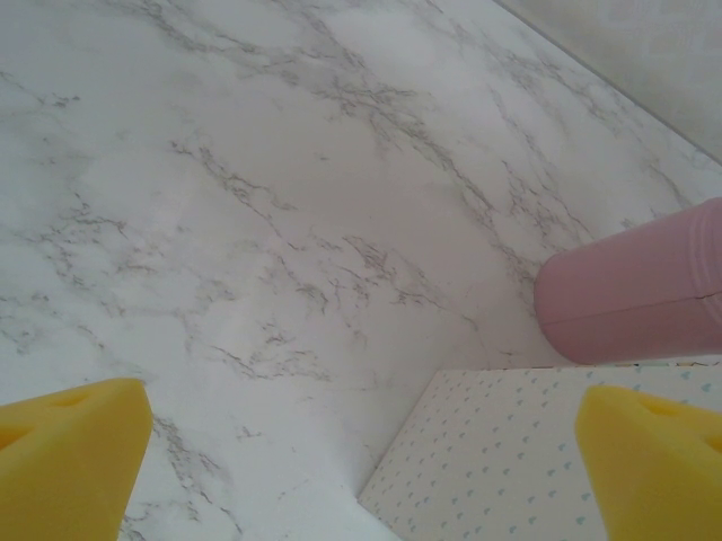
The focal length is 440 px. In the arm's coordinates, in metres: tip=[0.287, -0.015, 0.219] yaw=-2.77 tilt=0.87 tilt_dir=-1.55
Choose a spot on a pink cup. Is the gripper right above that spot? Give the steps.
Pink cup: pixel (633, 295)
Spot straight below the gripper: (240, 402)
Gap right in the image ≈ 0.248 m
Gap up in the image ≈ 0.075 m
Image right, in the arm's axes = (cos(yaw), sin(yaw)) = (cos(-2.77), sin(-2.77)) = (-0.932, -0.363)
Image up, in the arm's axes = (-sin(yaw), cos(yaw)) = (0.363, -0.932)
Move = gap right · image right + gap up · image up = 0.248 · (-0.932, -0.363) + 0.075 · (0.363, -0.932) = (-0.204, -0.160) m
Goal = tip + move = (0.287, -0.015) + (-0.204, -0.160) = (0.083, -0.175) m
Length of the move = √((-0.204)² + (-0.160)²) = 0.259 m
Lined up (within 0.02 m)? 0.259 ≥ 0.02, so no
